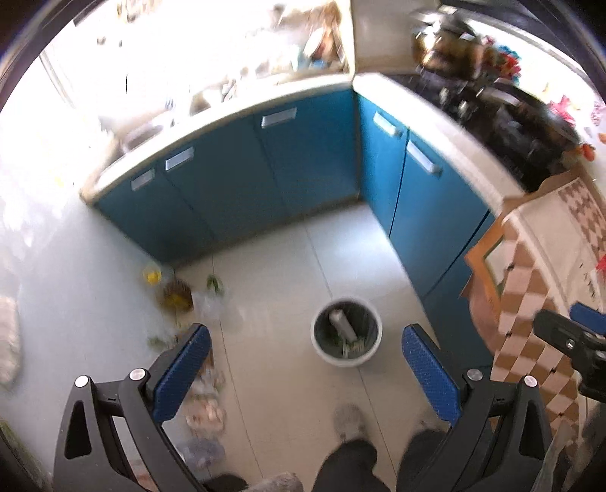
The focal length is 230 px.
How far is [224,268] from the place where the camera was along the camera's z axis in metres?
1.221

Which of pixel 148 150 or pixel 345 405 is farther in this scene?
pixel 345 405

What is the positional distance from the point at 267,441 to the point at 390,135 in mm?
1263

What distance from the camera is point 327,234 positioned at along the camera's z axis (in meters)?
1.204

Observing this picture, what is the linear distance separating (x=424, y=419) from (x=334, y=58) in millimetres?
1474

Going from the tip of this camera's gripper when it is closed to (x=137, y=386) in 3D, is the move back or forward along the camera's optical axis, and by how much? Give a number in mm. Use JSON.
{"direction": "back", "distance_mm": 75}

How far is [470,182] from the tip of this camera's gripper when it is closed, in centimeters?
46.1

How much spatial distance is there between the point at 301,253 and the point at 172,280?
0.676 metres

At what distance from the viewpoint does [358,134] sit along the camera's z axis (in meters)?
0.866

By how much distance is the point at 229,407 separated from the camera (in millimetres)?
847

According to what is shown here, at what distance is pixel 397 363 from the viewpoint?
0.830m

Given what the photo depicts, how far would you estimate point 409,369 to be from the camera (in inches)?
31.65

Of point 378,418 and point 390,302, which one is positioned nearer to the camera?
point 378,418

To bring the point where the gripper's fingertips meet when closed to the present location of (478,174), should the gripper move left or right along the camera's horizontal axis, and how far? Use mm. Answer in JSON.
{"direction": "right", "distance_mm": 342}

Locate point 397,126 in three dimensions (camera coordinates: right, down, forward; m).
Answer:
(0.276, -0.374, 0.555)

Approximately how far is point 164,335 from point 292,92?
112.2 cm

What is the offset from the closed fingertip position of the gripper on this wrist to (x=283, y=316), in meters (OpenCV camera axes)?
(-0.089, 0.245, 0.901)

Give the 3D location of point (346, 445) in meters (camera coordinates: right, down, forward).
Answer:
(0.150, 0.652, 0.580)

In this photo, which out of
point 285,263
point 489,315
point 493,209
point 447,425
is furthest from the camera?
point 285,263

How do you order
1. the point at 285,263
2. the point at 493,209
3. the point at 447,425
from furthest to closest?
the point at 285,263 > the point at 447,425 > the point at 493,209

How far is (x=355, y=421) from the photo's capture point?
0.696 meters

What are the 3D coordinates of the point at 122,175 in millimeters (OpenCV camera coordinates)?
(-711, -316, 660)

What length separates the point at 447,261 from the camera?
0.579m

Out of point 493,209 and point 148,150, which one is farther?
point 148,150

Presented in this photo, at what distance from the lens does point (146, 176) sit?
72.2cm

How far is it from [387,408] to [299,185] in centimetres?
105.3

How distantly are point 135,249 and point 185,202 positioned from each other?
0.407 meters
